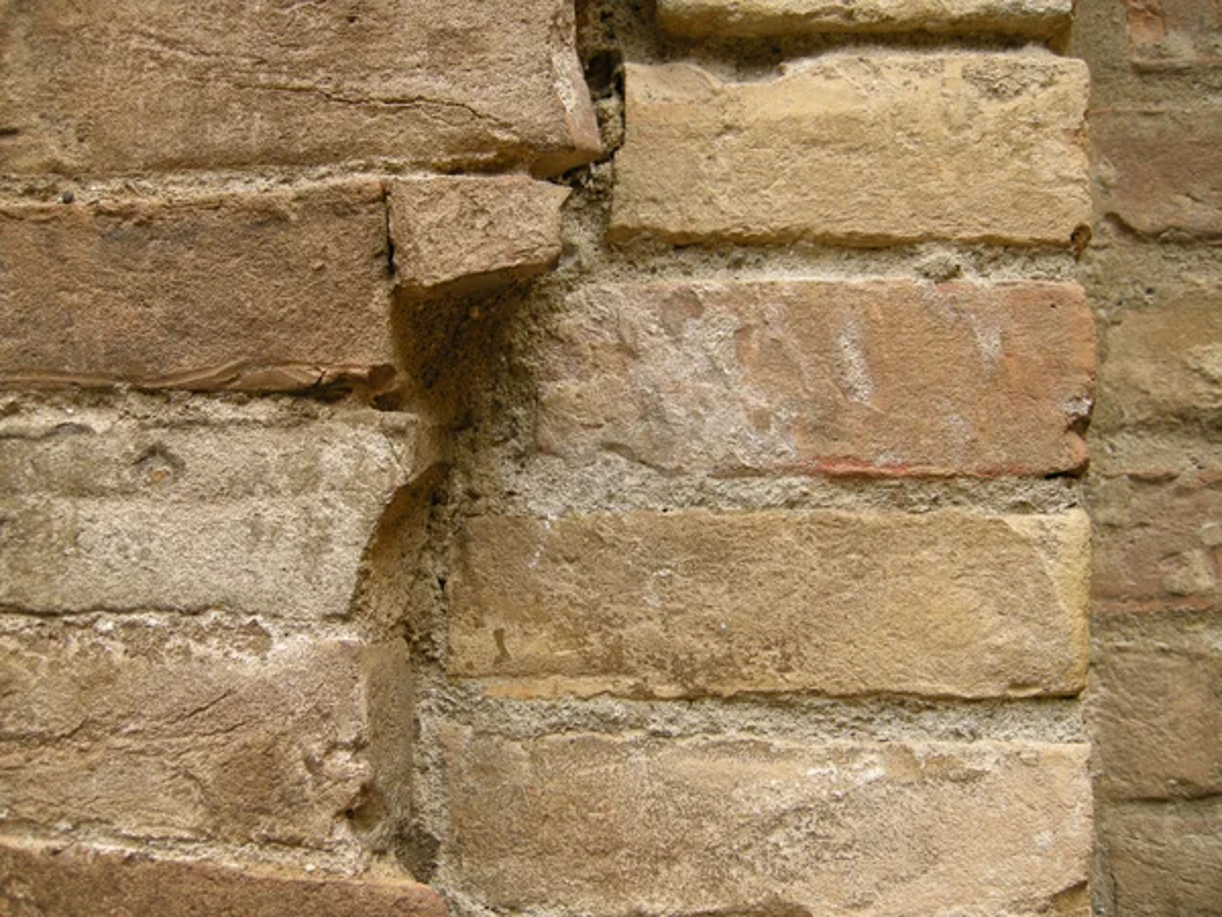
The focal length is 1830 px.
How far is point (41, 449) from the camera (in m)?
0.533
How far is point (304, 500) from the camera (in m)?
0.524
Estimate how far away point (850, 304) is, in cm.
55.6
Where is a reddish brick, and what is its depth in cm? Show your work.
Location: (823, 375)
Edges: (542, 375), (1092, 380)
Span in pixels = √((1092 − 542)² + (380 − 375)²) = 550 px
Actual span ≈ 16.6 cm
Depth = focal length × actual span / span in pixels = 1830 × 16.6 / 550 = 55.2 cm
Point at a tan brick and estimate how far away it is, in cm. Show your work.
Location: (774, 602)
Edges: (451, 608), (1080, 602)
Span in pixels = √((1080 − 451)² + (608 − 602)²) = 629 px
Actual span ≈ 19.0 cm
Depth = focal length × actual span / span in pixels = 1830 × 19.0 / 629 = 55.3 cm
